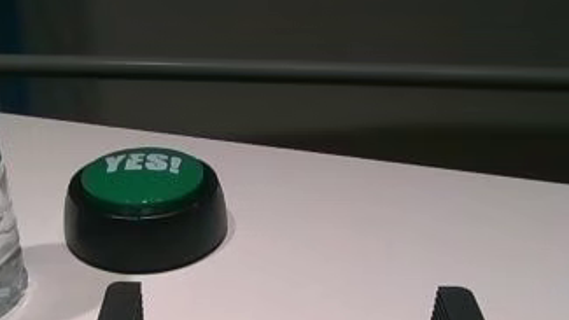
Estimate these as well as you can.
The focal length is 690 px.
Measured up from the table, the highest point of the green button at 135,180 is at 3.8 cm.
